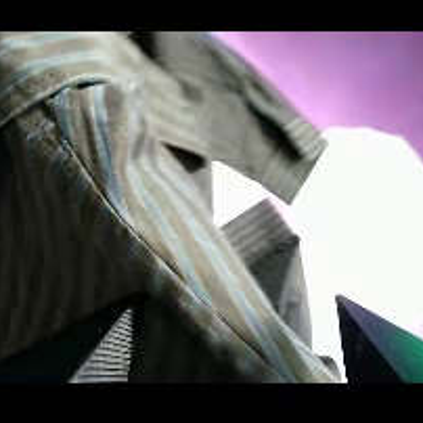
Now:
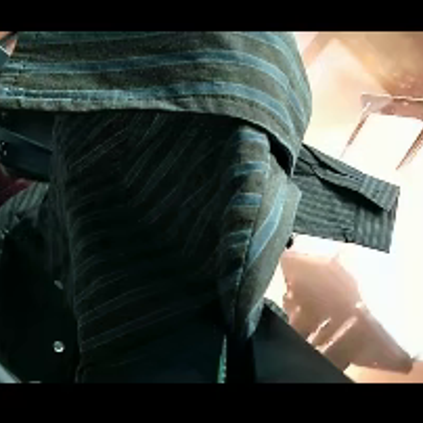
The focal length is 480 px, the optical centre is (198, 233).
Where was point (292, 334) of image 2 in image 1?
on the gripper
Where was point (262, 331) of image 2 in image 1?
on the gripper
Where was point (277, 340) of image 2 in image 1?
on the gripper
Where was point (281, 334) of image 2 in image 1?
on the gripper
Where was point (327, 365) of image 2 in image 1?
on the gripper
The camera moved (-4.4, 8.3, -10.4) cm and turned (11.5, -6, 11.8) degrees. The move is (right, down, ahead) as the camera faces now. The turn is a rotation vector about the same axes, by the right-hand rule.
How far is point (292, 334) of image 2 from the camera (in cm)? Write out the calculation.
Match in image 1: it moves with the camera, so can't triangulate
Depth by eye ≈ 12.8 cm
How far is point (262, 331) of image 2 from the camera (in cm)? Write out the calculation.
Match in image 1: it moves with the camera, so can't triangulate
Depth by eye ≈ 13.0 cm
